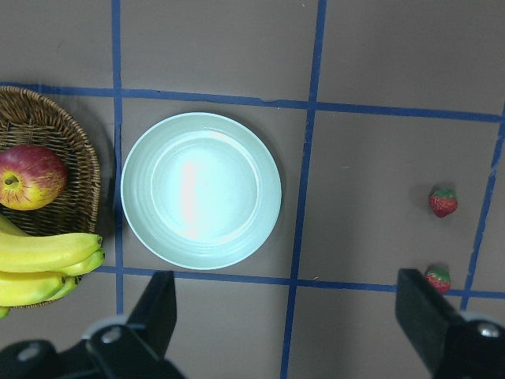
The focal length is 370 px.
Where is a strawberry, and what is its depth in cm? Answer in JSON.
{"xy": [443, 199], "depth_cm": 45.0}
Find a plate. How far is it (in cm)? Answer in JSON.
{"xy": [200, 181], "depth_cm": 46.7}
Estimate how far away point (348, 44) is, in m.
0.435
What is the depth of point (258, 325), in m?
0.521
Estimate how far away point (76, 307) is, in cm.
51.8
